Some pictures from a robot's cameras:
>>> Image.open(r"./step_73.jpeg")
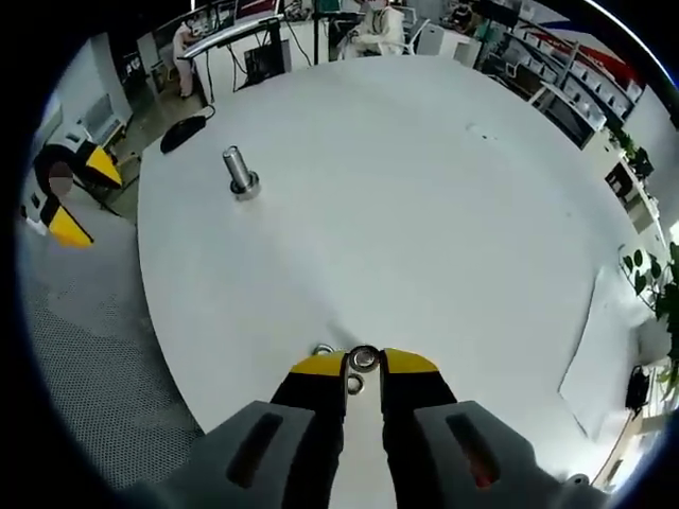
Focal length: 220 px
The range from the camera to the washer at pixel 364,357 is 12.2 centimetres.
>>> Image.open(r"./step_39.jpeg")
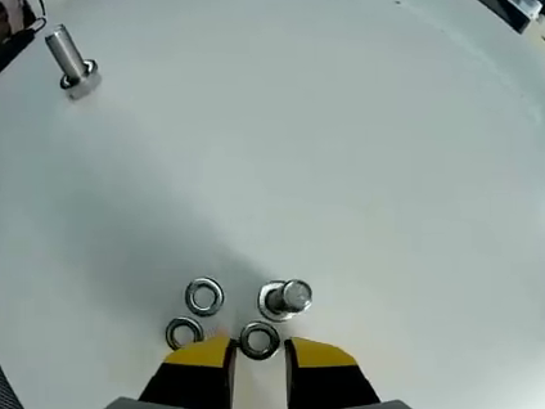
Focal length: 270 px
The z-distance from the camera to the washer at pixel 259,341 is 11.8 centimetres.
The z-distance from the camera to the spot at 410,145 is 17.2 centimetres.
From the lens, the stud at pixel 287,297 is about 7.1 centimetres away.
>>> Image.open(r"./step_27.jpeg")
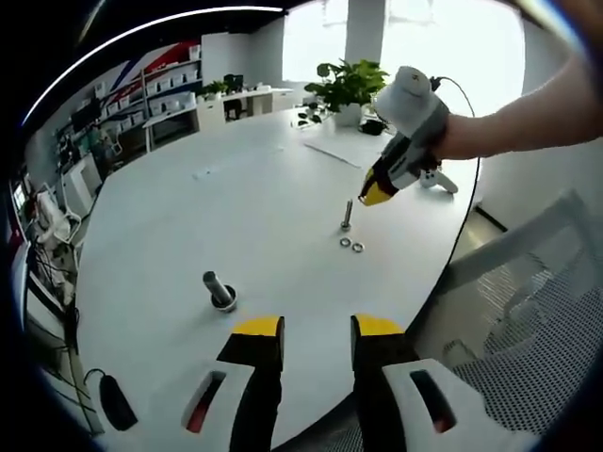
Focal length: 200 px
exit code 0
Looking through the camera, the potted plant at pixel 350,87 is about 70.8 centimetres away.
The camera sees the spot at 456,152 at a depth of 17.6 centimetres.
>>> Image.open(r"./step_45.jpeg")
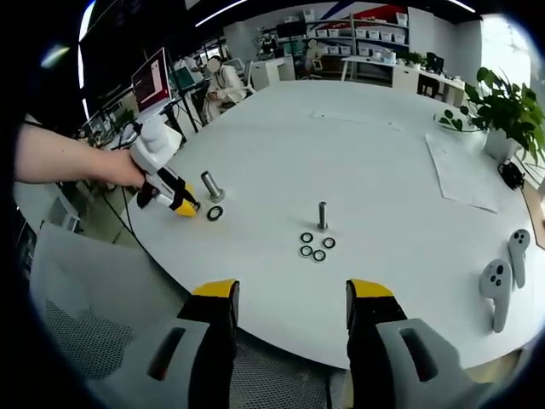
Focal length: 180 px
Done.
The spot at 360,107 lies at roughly 55.7 centimetres from the camera.
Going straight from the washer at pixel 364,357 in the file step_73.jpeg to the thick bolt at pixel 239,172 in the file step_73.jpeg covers 21.7 centimetres.
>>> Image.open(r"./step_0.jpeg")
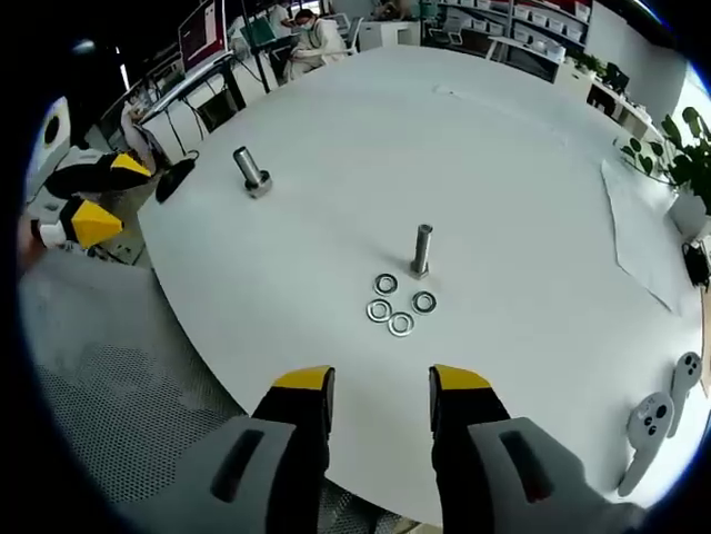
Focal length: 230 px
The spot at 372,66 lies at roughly 50.7 centimetres from the camera.
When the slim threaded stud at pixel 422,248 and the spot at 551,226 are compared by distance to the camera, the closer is the slim threaded stud at pixel 422,248.
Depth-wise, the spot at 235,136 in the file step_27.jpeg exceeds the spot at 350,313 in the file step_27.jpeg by 50.1 centimetres.
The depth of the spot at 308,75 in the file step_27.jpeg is 298.8 centimetres.
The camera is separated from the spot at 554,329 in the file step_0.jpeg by 15.6 centimetres.
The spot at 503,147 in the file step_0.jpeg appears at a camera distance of 27.1 centimetres.
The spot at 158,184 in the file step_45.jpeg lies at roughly 24.6 centimetres from the camera.
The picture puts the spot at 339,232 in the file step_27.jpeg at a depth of 34.9 centimetres.
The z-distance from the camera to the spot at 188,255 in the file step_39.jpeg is 13.2 centimetres.
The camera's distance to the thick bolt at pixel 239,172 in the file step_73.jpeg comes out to 20.9 centimetres.
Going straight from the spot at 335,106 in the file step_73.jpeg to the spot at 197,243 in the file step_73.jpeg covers 31.8 centimetres.
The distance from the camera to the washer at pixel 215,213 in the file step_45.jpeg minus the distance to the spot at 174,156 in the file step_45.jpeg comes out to -22.4 centimetres.
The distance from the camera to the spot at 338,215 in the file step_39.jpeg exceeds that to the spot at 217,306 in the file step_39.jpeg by 2.4 centimetres.
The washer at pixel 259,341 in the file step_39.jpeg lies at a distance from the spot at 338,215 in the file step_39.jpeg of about 7.9 centimetres.
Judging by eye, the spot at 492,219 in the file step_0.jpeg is 21.3 centimetres from the camera.
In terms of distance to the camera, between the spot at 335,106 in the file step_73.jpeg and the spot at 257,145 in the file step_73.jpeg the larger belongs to the spot at 335,106 in the file step_73.jpeg.
